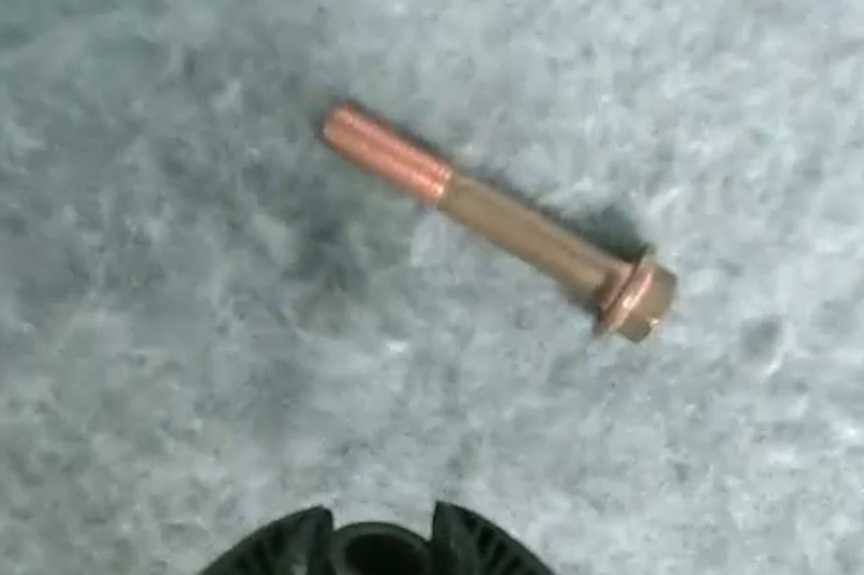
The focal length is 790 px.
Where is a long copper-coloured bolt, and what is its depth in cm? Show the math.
Position in the image: (498, 222)
Endpoints: (344, 101), (664, 315)
Span in pixels = √((664 − 344)² + (315 − 101)²) = 385 px
True span ≈ 7.5 cm
Depth = focal length × true span ÷ span in pixels = 790 × 7.5 ÷ 385 = 15.4 cm
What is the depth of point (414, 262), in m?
0.161
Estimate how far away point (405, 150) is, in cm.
15.3
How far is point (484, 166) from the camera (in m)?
0.157
